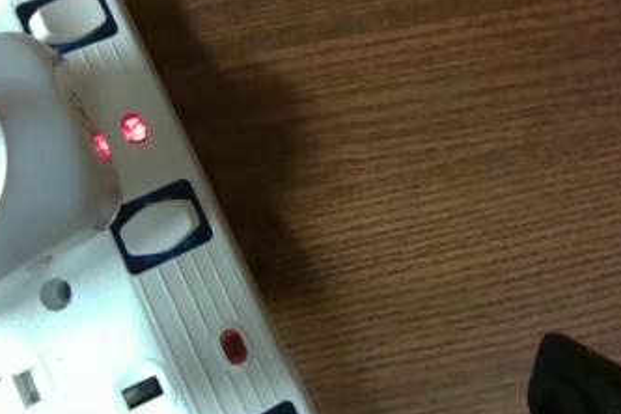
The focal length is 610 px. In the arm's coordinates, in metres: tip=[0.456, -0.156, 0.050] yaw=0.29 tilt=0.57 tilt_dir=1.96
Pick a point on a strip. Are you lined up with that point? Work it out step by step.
Strip: pixel (193, 310)
Spot straight below the gripper: (252, 321)
Offset right in the picture: about -0.013 m
Offset up in the picture: about 0.003 m
Picture right, in the arm's axes = (cos(yaw), sin(yaw)) = (cos(0.29), sin(0.29)) = (0.958, 0.286)
Picture up, in the arm's axes = (-sin(yaw), cos(yaw)) = (-0.286, 0.958)
Move = offset right * picture right + offset up * picture up = -0.013 * (0.958, 0.286) + 0.003 * (-0.286, 0.958) = (-0.013, -0.001) m
New position = tip + move = (0.456, -0.156) + (-0.013, -0.001) = (0.443, -0.157) m
Distance to move = sqrt((-0.013)^2 + (-0.001)^2) = 0.013 m
Lined up (within 0.02 m)? 0.013 < 0.02, so yes
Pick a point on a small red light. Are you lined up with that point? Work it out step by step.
Small red light: pixel (137, 129)
Spot straight below the gripper: (252, 321)
Offset right in the picture: about -0.027 m
Offset up in the picture: about 0.043 m
Picture right, in the arm's axes = (cos(yaw), sin(yaw)) = (cos(0.29), sin(0.29)) = (0.958, 0.286)
Picture up, in the arm's axes = (-sin(yaw), cos(yaw)) = (-0.286, 0.958)
Move = offset right * picture right + offset up * picture up = -0.027 * (0.958, 0.286) + 0.043 * (-0.286, 0.958) = (-0.038, 0.033) m
New position = tip + move = (0.456, -0.156) + (-0.038, 0.033) = (0.418, -0.123) m
Distance to move = sqrt((-0.038)^2 + 0.033^2) = 0.050 m
Lined up (within 0.02 m)? 0.050 >= 0.02, so no
